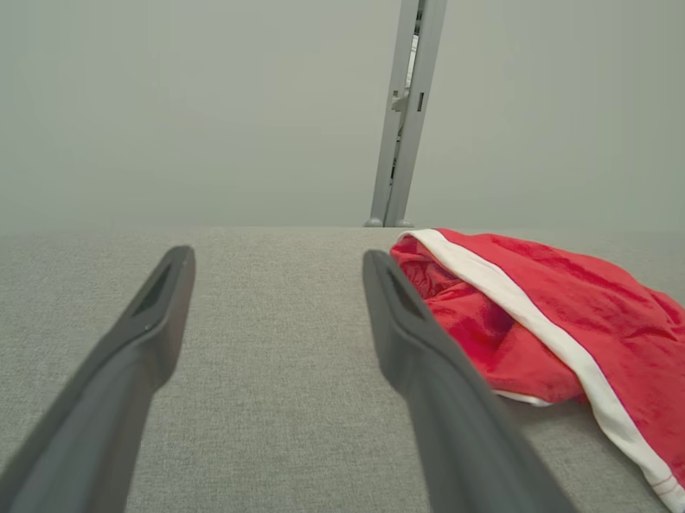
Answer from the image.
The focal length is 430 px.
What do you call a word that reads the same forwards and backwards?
A palindrome
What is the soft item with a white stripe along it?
It is a piece of red fabric that looks like a garment.
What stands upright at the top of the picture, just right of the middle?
It is a grey metal post or frame with a slot running along it.
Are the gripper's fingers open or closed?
The gripper is open, with a wide gap between its fingers.
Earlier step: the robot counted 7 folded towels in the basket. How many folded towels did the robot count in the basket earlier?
The robot counted 7 folded towels.
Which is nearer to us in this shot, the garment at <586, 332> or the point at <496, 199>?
The garment at <586, 332>
